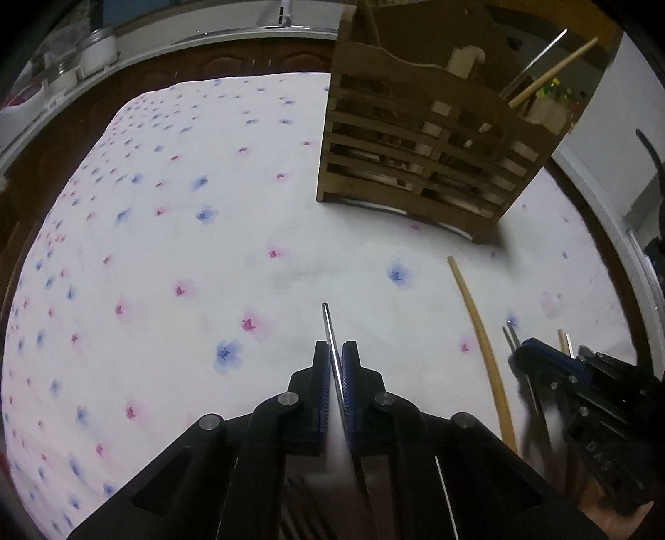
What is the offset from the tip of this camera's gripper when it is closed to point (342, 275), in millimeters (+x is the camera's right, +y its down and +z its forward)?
(7, -34, 57)

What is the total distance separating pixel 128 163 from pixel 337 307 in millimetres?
293

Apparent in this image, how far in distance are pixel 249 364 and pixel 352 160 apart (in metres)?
0.15

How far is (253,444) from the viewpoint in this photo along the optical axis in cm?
5.9

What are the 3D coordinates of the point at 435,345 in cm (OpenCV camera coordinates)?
(7.2, 5.0, 17.1)

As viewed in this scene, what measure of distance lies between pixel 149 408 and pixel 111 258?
12.9 cm

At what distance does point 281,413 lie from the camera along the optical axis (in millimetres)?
73

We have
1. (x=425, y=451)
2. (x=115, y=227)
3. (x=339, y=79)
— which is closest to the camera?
(x=425, y=451)

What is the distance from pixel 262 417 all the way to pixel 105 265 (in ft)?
0.66

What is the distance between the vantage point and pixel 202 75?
773mm

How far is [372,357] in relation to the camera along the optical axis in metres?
0.16

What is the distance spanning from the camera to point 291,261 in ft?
0.62

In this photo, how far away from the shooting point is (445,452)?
63mm

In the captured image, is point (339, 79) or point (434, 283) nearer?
point (339, 79)

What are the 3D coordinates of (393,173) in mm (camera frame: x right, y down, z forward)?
(46, -76, 189)

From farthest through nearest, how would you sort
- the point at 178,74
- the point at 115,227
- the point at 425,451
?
the point at 178,74 → the point at 115,227 → the point at 425,451

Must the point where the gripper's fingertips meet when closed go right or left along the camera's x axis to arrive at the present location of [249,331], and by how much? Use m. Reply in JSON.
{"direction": "left", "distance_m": 0.051}

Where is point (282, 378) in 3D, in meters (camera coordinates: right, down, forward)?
(-0.030, 0.061, 0.147)

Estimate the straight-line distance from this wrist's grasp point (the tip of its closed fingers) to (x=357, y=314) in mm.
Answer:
48

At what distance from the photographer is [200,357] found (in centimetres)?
14.6

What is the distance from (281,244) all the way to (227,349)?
0.282 feet

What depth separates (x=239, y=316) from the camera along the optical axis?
16.4cm

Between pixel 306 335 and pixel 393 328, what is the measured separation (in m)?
0.06

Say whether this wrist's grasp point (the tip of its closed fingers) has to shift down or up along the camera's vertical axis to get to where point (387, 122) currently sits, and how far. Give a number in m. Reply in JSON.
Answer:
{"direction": "up", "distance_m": 0.134}

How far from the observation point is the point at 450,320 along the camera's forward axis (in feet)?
0.60

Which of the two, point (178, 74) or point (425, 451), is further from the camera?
point (178, 74)

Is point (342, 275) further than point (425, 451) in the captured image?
Yes
